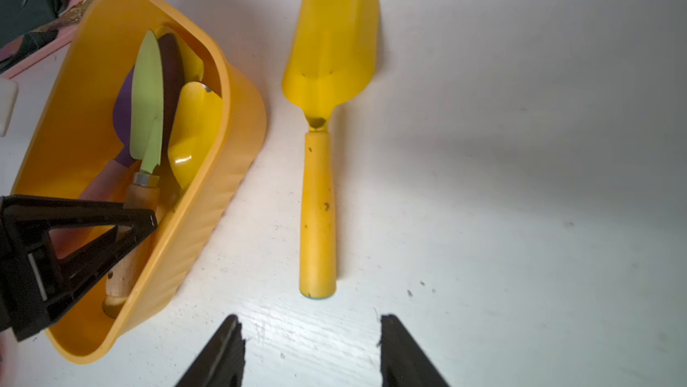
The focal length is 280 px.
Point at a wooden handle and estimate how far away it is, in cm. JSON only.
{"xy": [319, 223], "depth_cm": 17.2}
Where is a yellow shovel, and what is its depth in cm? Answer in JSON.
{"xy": [329, 71], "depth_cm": 17.0}
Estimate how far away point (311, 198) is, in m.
0.173
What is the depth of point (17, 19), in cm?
35.1
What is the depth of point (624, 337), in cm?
14.2
